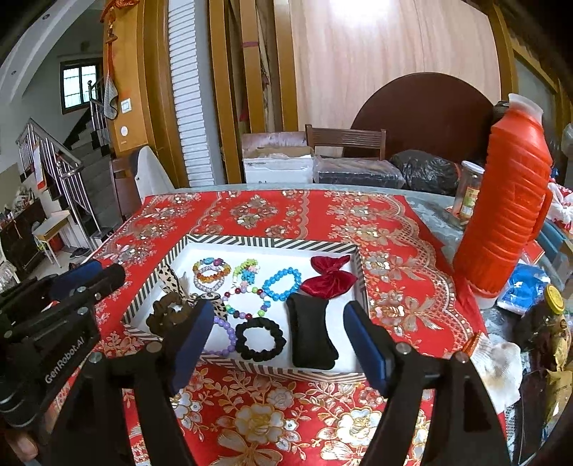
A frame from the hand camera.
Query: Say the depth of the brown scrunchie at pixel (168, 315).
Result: 26.5 cm.
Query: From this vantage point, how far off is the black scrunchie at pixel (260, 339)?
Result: 26.5 cm.
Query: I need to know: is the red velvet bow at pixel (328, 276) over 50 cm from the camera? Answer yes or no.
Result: No.
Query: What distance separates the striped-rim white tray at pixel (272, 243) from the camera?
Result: 38.8 cm.
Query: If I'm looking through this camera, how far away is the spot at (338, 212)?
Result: 53.0 cm.
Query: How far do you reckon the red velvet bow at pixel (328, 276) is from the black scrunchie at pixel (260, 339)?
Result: 13.6 cm.
